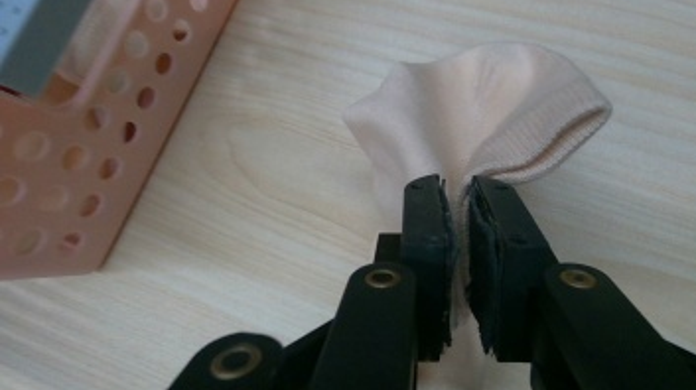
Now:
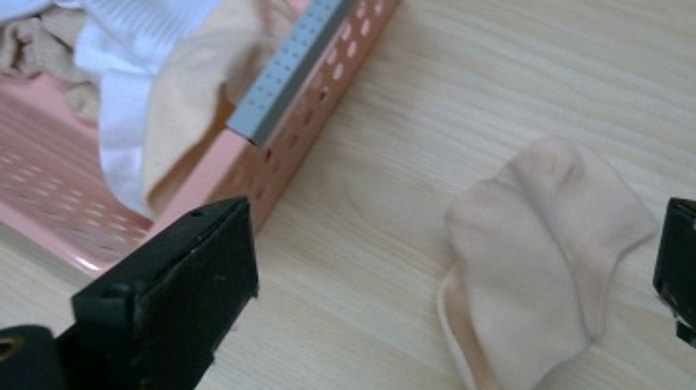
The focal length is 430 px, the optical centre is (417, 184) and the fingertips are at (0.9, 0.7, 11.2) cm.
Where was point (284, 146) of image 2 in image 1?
[128, 104]
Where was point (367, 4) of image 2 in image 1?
out of view
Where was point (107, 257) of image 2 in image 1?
out of view
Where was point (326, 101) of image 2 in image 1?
[189, 41]
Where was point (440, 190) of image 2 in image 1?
[350, 139]
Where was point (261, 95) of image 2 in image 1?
[3, 14]
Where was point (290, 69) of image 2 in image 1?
out of view
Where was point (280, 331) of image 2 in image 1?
[163, 341]
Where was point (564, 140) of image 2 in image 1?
[497, 43]
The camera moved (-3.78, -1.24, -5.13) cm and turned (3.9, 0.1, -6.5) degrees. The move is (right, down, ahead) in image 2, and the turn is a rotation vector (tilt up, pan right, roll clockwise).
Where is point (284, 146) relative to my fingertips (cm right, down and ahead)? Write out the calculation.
Same point in image 1: (128, 104)
Lens distortion: small
With the camera's turn undone = (128, 104) rotated by (-3.9, -0.1, 6.5) degrees = (140, 102)
Shift in x = 140 − 284 = -144 px
Pixels from centre = 140 − 417 = -277 px
Depth = (focal length × move right − pixels from centre × move ahead) ÷ shift = (430 × (-3.78) − (-277) × (-5.13)) ÷ (-144) = (-1625.4 − 1421.01) ÷ (-144) = -3046.41 ÷ (-144) = 21.2 cm
Right of the camera = (x − centre x) × depth ÷ focal length = (284 − 417) × 21.2 ÷ 430 = -6.6 cm
Down from the camera = (y − centre y) × depth ÷ focal length = (146 − 184) × 21.2 ÷ 430 = -1.9 cm
Offset = (right, down, depth) − fingertips = (-6.6, -1.9, 21.2) − (0.9, 0.7, 11.2) = (-7.5, -2.6, 10.0) cm
Between the fingers? no
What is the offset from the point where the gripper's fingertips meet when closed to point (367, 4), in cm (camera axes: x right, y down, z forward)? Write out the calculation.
Same point in image 1: out of view, so can't triangulate
Estimated depth ≈ 21.8 cm
Right of the camera = (x − centre x) × depth ÷ focal length = (367 − 417) × 21.8 ÷ 430 = -2.5 cm
Down from the camera = (y − centre y) × depth ÷ focal length = (4 − 184) × 21.8 ÷ 430 = -9.1 cm
Offset = (right, down, depth) − fingertips = (-2.5, -9.1, 21.8) − (0.9, 0.7, 11.2) = (-3.4, -9.8, 10.6) cm
Between the fingers? no
